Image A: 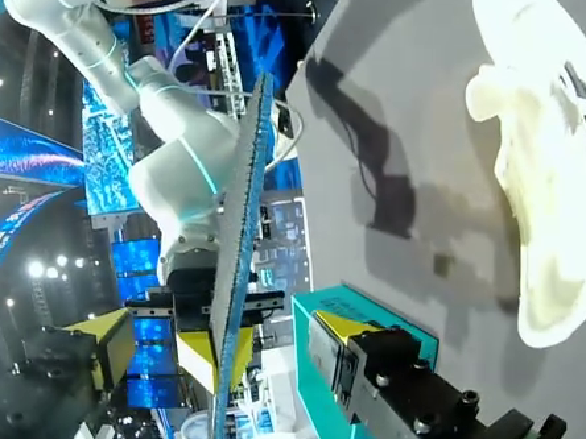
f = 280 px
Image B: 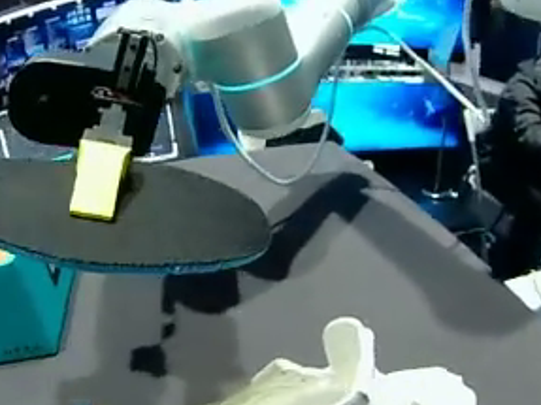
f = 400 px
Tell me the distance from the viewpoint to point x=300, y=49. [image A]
About 2389 millimeters.
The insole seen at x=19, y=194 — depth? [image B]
About 166 millimeters.
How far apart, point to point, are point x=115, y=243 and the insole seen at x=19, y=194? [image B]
About 58 millimeters.
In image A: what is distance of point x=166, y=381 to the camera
About 5532 millimeters.
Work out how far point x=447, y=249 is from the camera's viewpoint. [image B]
About 582 millimeters.
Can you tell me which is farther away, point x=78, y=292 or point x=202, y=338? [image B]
Point x=78, y=292.
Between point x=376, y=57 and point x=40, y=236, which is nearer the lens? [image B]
Point x=40, y=236.
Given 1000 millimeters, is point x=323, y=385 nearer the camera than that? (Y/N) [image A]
Y.
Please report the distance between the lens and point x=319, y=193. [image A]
About 790 millimeters.
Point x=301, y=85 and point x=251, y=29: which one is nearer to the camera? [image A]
Point x=301, y=85.
